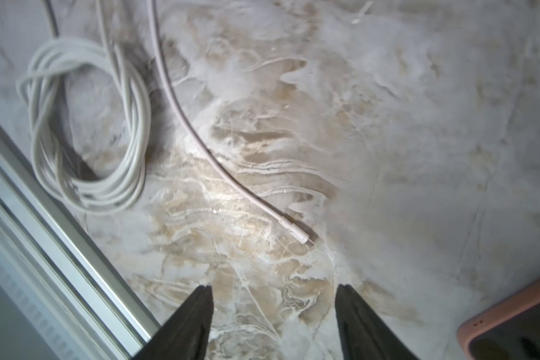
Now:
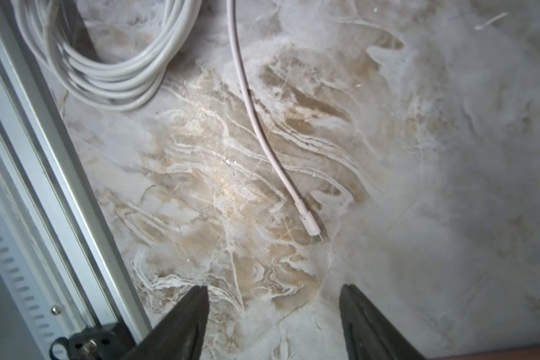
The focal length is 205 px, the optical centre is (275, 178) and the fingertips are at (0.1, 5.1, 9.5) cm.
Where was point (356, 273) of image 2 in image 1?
[360, 261]
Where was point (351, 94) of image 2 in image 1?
[284, 116]
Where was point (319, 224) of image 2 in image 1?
[307, 231]
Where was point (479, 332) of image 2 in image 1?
[506, 269]
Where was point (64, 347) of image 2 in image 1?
out of view
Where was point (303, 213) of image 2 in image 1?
[288, 227]
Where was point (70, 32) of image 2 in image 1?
[75, 168]
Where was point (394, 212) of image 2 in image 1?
[365, 192]
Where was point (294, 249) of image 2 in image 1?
[297, 261]
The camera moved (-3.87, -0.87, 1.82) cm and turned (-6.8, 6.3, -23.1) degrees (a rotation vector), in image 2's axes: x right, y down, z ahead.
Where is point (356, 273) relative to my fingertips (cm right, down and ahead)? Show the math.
In image 1: (360, 261)
Lens distortion: small
With the camera's turn undone = (360, 261) rotated by (6.8, -6.3, 23.1) degrees = (301, 253)
Parallax in x = 301 - 356 = -55 px
Pixels from centre = 301 - 275 = 26 px
Depth = (focal length * move right - pixels from centre * move ahead) / parallax = (205 * (-3.87) - 26 * 1.82) / (-55) = (-793.35 - 47.32) / (-55) = -840.67 / (-55) = 15.3 cm
Right of the camera ≈ 6.1 cm
Down from the camera ≈ 6.6 cm
From the fingertips = (right, down, depth) - fingertips = (6.1, 6.6, 15.3) - (0.1, 5.1, 9.5) = (6.0, 1.5, 5.8) cm
Between the fingers? no
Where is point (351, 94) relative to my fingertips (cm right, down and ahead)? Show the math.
In image 1: (284, 116)
Lens distortion: small
With the camera's turn undone = (284, 116) rotated by (6.8, -6.3, 23.1) degrees = (291, 94)
Parallax in x = 291 - 351 = -60 px
Pixels from centre = 291 - 275 = 16 px
Depth = (focal length * move right - pixels from centre * move ahead) / parallax = (205 * (-3.87) - 16 * 1.82) / (-60) = (-793.35 - 29.12) / (-60) = -822.47 / (-60) = 13.7 cm
Right of the camera ≈ 5.1 cm
Down from the camera ≈ -5.2 cm
From the fingertips = (right, down, depth) - fingertips = (5.1, -5.2, 13.7) - (0.1, 5.1, 9.5) = (5.0, -10.3, 4.2) cm
Between the fingers? no
